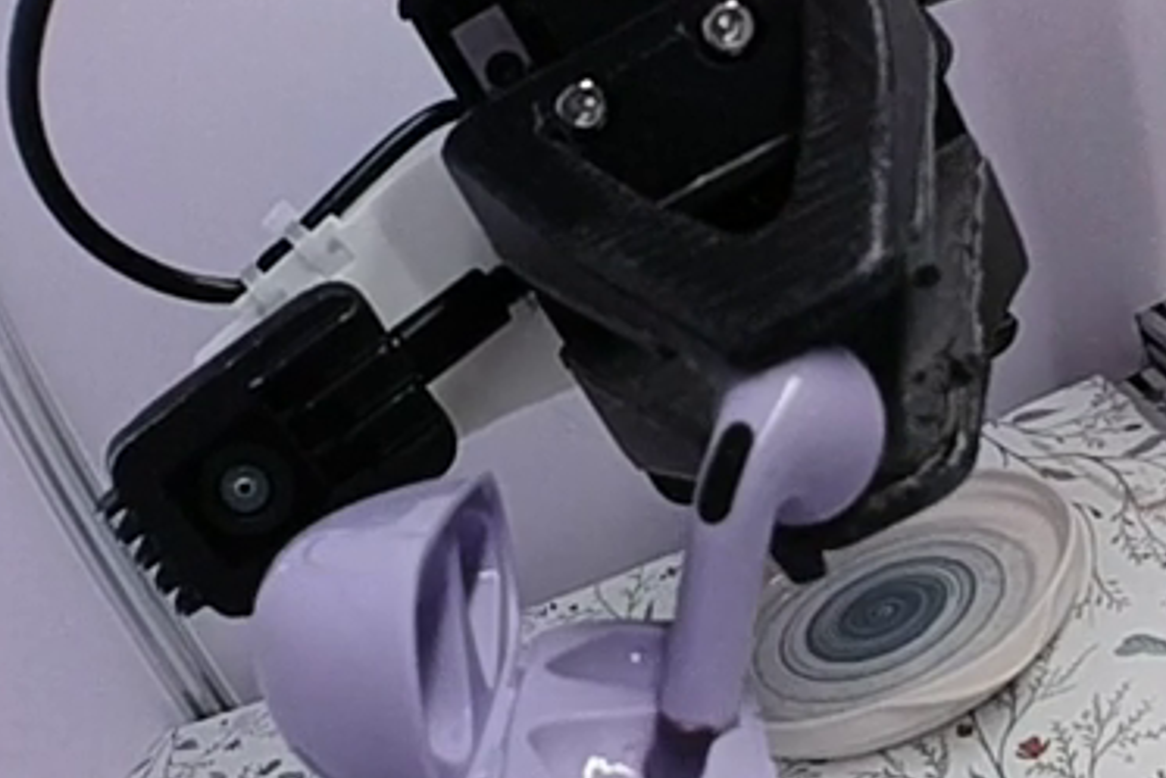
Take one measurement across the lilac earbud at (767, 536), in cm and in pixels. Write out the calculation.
Actual size ~ 3.0 cm
Edge pixels: (706, 732), (826, 350)
Apparent size = sqrt((826 - 706)**2 + (732 - 350)**2) = 400 px
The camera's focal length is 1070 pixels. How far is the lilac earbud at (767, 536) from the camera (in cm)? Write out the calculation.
Depth = focal length * actual size / apparent size = 1070 * 3.0 / 400 = 8.0 cm
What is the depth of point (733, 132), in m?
0.132
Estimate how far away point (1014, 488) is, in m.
0.470
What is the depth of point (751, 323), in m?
0.081
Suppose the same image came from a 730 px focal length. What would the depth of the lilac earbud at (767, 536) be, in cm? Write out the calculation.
Depth = focal length * actual size / apparent size = 730 * 3.0 / 400 = 5.5 cm
